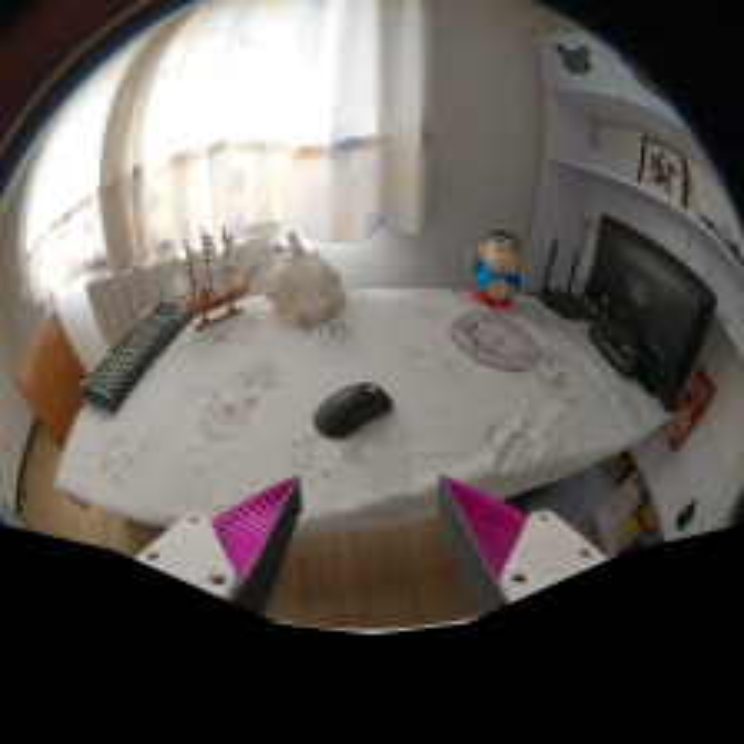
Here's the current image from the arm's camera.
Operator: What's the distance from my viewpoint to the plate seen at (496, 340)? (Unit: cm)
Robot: ~63.2 cm
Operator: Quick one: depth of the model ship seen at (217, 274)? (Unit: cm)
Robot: ~56.1 cm
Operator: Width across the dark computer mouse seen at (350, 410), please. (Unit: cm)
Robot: ~6.4 cm
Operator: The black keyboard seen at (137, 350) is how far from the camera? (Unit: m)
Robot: ~0.465 m
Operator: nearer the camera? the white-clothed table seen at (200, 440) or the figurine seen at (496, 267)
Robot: the white-clothed table
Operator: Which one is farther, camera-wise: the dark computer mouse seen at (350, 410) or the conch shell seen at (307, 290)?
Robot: the conch shell
